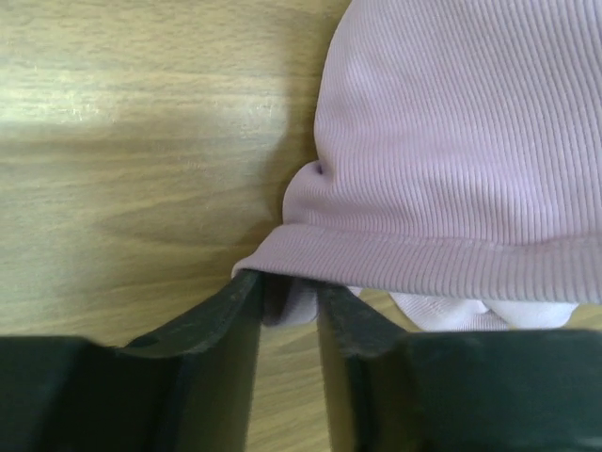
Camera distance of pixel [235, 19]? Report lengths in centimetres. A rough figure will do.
About 14 cm.
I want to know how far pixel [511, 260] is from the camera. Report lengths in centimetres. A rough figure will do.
It's 10 cm away.
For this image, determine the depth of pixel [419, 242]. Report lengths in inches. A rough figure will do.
Maybe 5 in.
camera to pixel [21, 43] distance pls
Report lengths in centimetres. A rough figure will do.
I'd estimate 11 cm.
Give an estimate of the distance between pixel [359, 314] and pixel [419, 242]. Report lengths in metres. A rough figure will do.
0.04 m or so.
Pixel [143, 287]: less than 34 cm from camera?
Yes.
